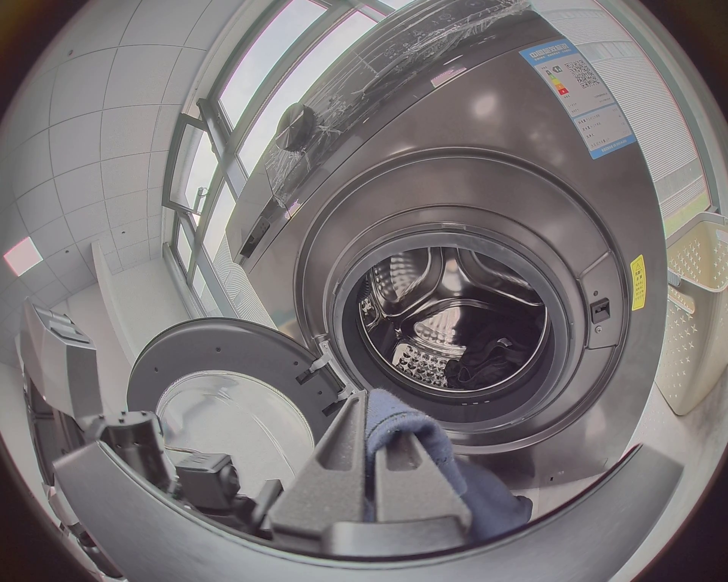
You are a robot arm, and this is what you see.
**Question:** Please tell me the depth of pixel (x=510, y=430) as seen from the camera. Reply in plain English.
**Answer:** The range from the camera to pixel (x=510, y=430) is 216mm.

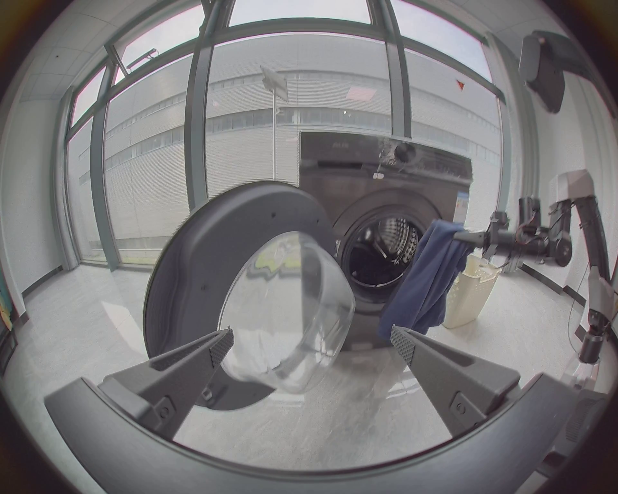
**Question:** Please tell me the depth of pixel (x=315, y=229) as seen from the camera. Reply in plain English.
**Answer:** The range from the camera to pixel (x=315, y=229) is 335mm.

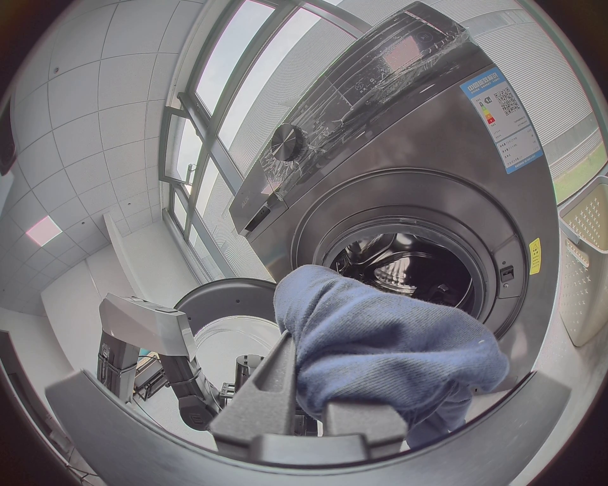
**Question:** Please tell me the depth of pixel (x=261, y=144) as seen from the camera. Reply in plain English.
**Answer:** The range from the camera to pixel (x=261, y=144) is 1177mm.

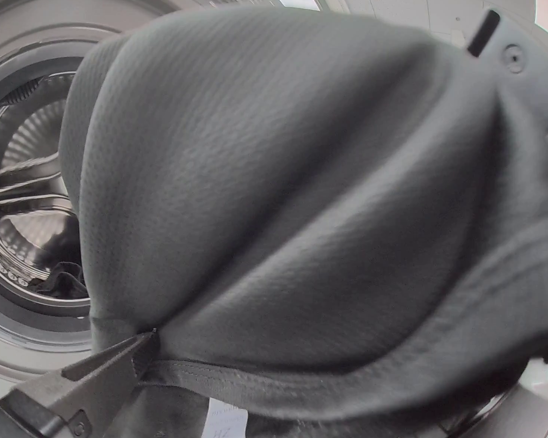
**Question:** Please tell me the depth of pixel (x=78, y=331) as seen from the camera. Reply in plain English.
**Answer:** The range from the camera to pixel (x=78, y=331) is 127mm.

